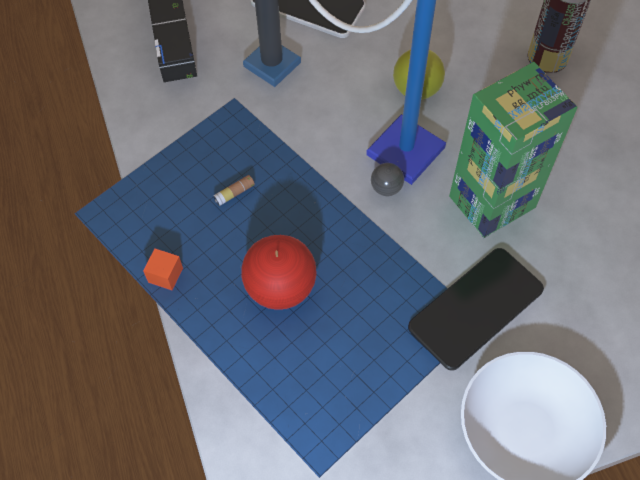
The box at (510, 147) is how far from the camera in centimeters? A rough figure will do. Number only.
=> 84
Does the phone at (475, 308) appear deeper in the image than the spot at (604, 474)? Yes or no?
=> no
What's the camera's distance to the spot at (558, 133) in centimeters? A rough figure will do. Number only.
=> 87
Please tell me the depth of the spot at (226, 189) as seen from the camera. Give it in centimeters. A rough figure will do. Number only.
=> 101
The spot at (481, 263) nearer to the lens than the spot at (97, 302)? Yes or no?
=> yes
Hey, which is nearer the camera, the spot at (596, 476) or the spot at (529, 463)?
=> spot at (529, 463)
